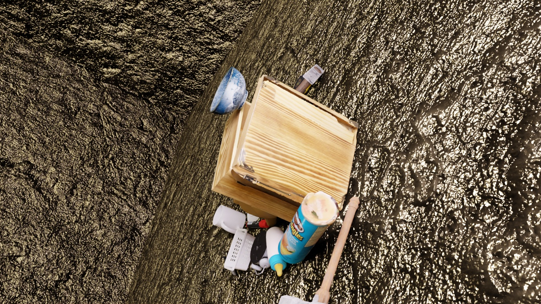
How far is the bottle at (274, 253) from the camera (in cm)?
98.8
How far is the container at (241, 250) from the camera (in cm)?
119.4
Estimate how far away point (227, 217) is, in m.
1.296
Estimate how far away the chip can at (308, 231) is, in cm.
83.1
